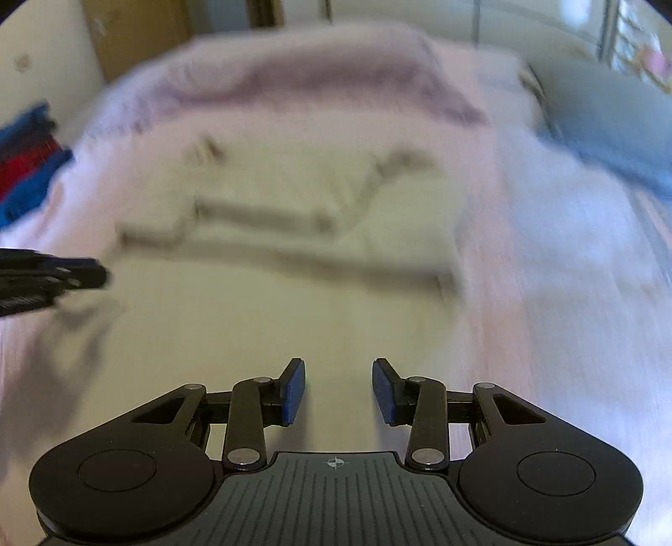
Question: I'm trying to figure out if the surface at (413, 210) or the surface at (276, 300) is closer to the camera. Which? Reply in plain English.
Answer: Of the surface at (413, 210) and the surface at (276, 300), the one in front from the camera's view is the surface at (276, 300).

Question: Distance from camera to the surface at (310, 138): does it exceed 15 in? Answer yes or no.
Answer: no

Question: What's the distance from my viewpoint to the surface at (590, 241), in inches? Reply in plain English.
Answer: From the viewpoint of this photo, the surface at (590, 241) is 8.2 in away.

Question: distance from camera to the surface at (573, 255), in inches? Reply in plain English.
Answer: The depth of the surface at (573, 255) is 7.9 in.

Question: Is the surface at (539, 389) at less than 10 in from the camera? Answer yes or no.
Answer: yes

Question: How much distance separates the camera from the surface at (226, 346), in inches? Reply in plain English.
Answer: In camera coordinates, the surface at (226, 346) has a depth of 6.8 in.

Question: what is distance between the surface at (573, 255) and the surface at (590, 241)
(in inches) Reply in plain English.
Answer: The surface at (573, 255) and the surface at (590, 241) sit about 1.6 in from each other.

Question: How far off is the surface at (276, 300) from the surface at (310, 138), in inches? Reply in plain English.
Answer: The distance of the surface at (310, 138) from the surface at (276, 300) is about 7.5 in.

